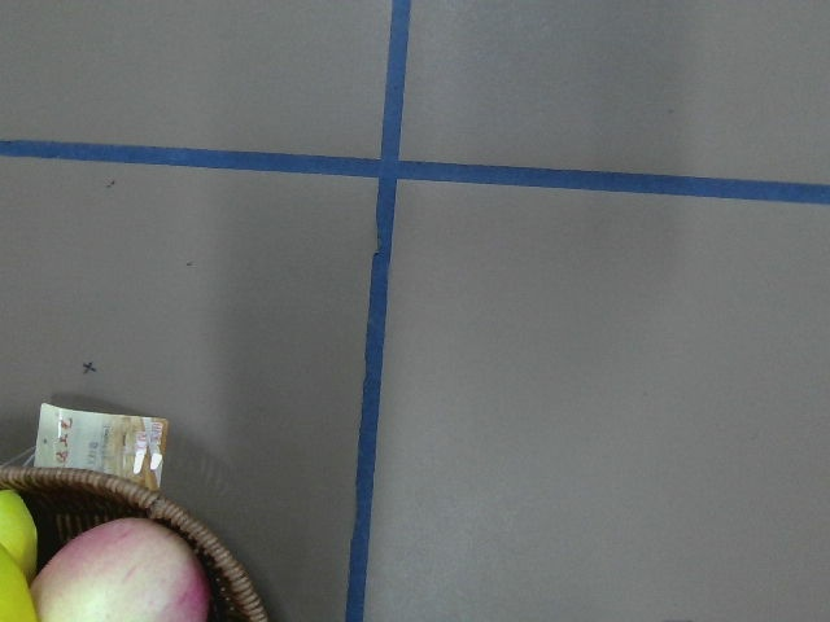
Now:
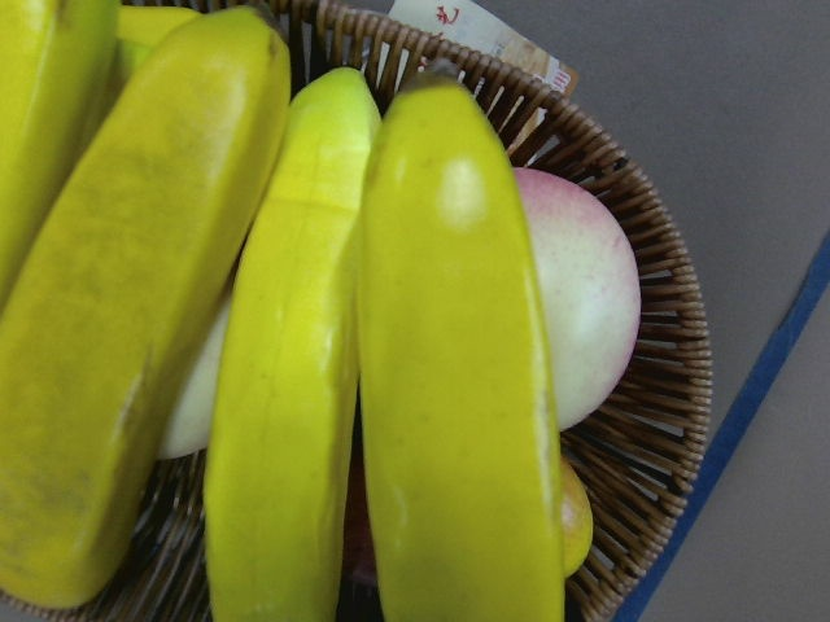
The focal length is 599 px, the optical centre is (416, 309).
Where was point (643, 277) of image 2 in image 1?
[209, 556]
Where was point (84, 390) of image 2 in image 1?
out of view
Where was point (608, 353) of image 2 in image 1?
out of view
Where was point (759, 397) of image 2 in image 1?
[359, 585]
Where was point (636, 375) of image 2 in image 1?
[237, 614]
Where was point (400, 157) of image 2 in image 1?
out of view
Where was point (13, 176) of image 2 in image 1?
out of view
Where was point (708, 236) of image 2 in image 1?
[282, 491]
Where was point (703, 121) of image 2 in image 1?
[249, 422]
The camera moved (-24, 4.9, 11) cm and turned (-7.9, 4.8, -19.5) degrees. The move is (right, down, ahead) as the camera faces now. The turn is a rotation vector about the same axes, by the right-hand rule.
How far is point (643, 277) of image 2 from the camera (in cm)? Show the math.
In image 1: (209, 556)
Lens distortion: small
With the camera's turn undone = (209, 556) rotated by (7.9, -4.8, 19.5) degrees = (103, 383)
Parallax in x = 103 - 643 = -540 px
Pixels from centre = 103 - 416 = -313 px
Depth = (focal length * move right - pixels from centre * move ahead) / parallax = (599 * (-24) - (-313) * 11) / (-540) = (-14376 - (-3443)) / (-540) = -10933 / (-540) = 20.2 cm
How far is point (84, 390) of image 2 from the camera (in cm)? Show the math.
In image 1: out of view, so can't triangulate
Depth ≈ 13.5 cm
